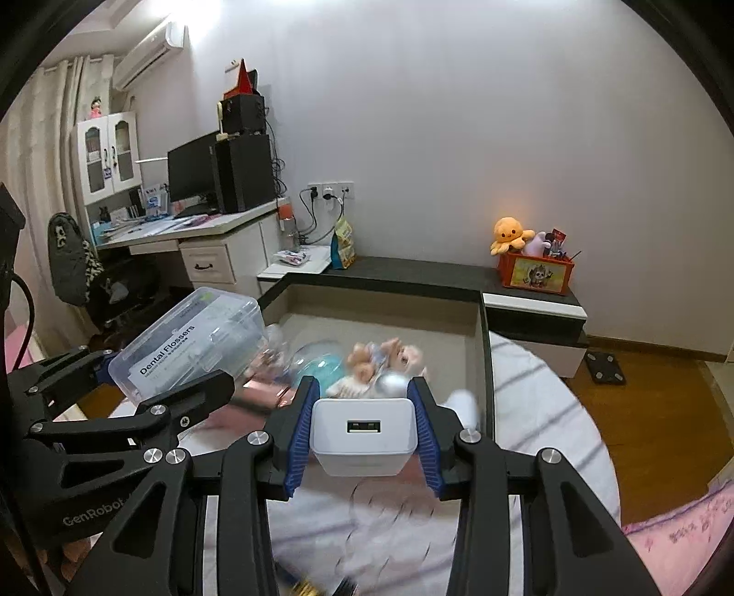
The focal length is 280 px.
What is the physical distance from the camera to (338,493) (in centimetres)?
19.2

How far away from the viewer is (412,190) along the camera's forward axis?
3.938 feet

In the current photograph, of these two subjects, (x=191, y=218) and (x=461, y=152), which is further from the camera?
(x=191, y=218)

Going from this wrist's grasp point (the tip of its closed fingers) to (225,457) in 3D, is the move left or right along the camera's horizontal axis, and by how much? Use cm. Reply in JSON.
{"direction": "left", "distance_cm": 3.9}

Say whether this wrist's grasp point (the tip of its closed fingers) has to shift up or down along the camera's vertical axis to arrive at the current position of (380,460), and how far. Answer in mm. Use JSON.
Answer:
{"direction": "down", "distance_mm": 18}

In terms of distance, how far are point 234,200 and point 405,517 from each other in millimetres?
1306

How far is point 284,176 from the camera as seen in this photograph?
132.7 centimetres

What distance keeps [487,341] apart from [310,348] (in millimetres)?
201

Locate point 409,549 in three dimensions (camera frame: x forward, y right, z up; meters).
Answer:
(0.146, 0.035, -0.166)

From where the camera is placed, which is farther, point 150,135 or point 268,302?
point 150,135

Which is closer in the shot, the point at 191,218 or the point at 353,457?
the point at 353,457

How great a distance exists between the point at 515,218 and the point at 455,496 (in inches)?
53.10

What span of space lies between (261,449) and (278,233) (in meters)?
1.410

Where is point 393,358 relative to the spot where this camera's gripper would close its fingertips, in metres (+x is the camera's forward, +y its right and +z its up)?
(0.133, 0.030, -0.005)

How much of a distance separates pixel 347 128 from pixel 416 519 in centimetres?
139.8

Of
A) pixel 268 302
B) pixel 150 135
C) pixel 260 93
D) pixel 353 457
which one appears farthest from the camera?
pixel 150 135

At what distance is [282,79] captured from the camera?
103.1cm

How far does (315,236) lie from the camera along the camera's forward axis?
145.0cm

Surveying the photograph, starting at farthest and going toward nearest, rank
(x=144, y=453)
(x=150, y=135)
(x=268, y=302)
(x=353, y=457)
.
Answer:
(x=150, y=135), (x=268, y=302), (x=353, y=457), (x=144, y=453)

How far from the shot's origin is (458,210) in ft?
3.885

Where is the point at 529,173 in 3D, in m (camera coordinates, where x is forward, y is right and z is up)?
(0.984, 0.754, 0.626)

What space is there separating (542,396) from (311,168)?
1379 mm

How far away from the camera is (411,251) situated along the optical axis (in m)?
1.360

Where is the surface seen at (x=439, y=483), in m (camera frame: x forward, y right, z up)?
(0.063, 0.021, -0.045)

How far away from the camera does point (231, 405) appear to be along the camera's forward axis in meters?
0.216

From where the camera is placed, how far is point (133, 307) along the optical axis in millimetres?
1422

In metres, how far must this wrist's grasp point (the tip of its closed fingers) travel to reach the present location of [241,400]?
0.135
